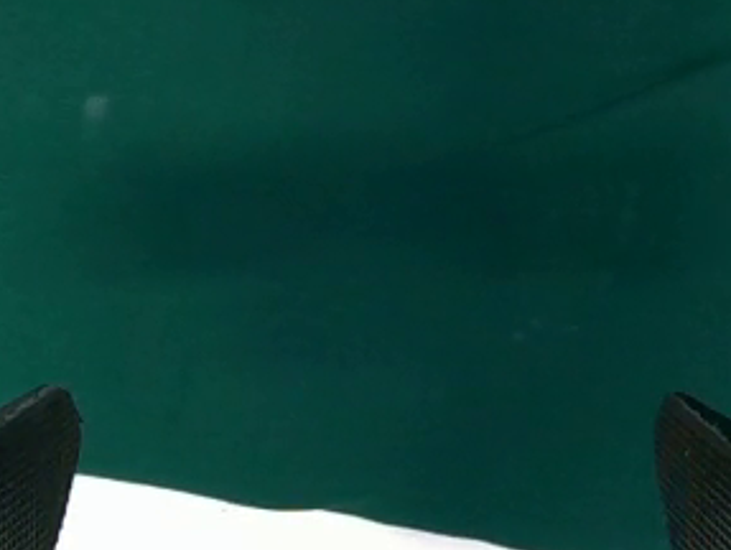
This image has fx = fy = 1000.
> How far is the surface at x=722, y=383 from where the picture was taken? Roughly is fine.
0.23 metres
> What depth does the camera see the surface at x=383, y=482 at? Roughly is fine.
0.24 metres
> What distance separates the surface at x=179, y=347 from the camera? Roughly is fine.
0.23 metres
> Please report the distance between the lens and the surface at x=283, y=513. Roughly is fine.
0.25 metres
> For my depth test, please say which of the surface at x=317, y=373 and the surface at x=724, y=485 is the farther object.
the surface at x=317, y=373
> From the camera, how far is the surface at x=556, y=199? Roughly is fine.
0.22 metres
